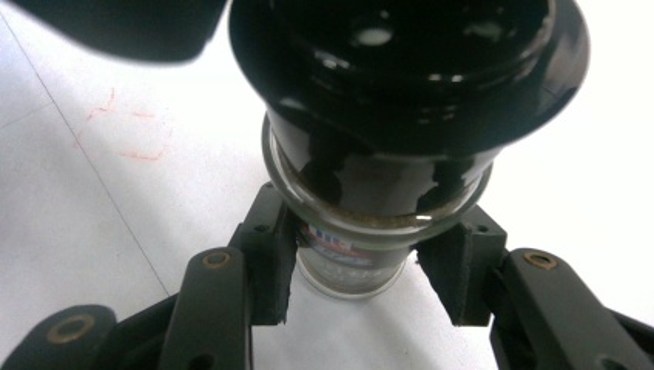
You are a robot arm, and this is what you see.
between pixel x=653, y=245 and the lid @ x=409, y=70 which is further from camera
Answer in JSON.
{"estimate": "pixel x=653, y=245"}
what depth is pixel x=625, y=133 at
Measure in cm. Roughly is fine. Answer in JSON.
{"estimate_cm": 15}
Estimate depth: pixel x=138, y=171. Measure in cm. Roughly is fine. Answer in JSON.
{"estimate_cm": 14}
depth from camera for pixel x=259, y=127
Measure in cm. Roughly is fine. Answer in JSON.
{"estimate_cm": 15}
How far is pixel x=628, y=159 from the lid @ x=409, y=70? Measure in cm. Roughly is fine. Answer in JSON.
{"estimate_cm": 17}
